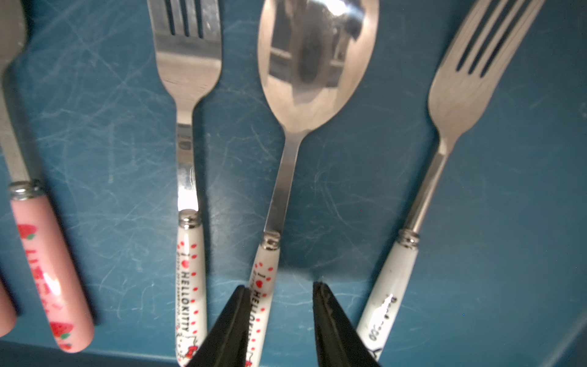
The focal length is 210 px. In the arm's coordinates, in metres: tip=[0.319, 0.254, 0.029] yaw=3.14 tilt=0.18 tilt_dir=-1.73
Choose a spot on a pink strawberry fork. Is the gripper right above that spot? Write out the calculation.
Pink strawberry fork: at (58, 284)
Going straight down, the gripper lands at: (284, 276)
Gap right in the image ≈ -0.110 m
Gap up in the image ≈ 0.002 m
Image right, in the arm's axes = (cos(yaw), sin(yaw)) = (cos(3.14), sin(3.14)) = (-1.000, 0.002)
Image up, in the arm's axes = (-sin(yaw), cos(yaw)) = (-0.002, -1.000)
Move = gap right × image right + gap up × image up = -0.110 × (-1.000, 0.002) + 0.002 × (-0.002, -1.000) = (0.110, -0.002) m
Goal = tip + move = (0.319, 0.254) + (0.110, -0.002) = (0.429, 0.252) m
Distance to move = √(0.110² + (-0.002)²) = 0.110 m
Lined up (within 0.02 m)? 0.110 ≥ 0.02, so no
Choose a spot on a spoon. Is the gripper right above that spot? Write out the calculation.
Spoon: at (316, 36)
Going straight down, the gripper lands at: (284, 276)
Gap right in the image ≈ 0.011 m
Gap up in the image ≈ 0.101 m
Image right, in the arm's axes = (cos(yaw), sin(yaw)) = (cos(3.14), sin(3.14)) = (-1.000, 0.002)
Image up, in the arm's axes = (-sin(yaw), cos(yaw)) = (-0.002, -1.000)
Move = gap right × image right + gap up × image up = 0.011 × (-1.000, 0.002) + 0.101 × (-0.002, -1.000) = (-0.011, -0.101) m
Goal = tip + move = (0.319, 0.254) + (-0.011, -0.101) = (0.308, 0.153) m
Distance to move = √((-0.011)² + (-0.101)²) = 0.102 m
Lined up (within 0.02 m)? 0.102 ≥ 0.02, so no
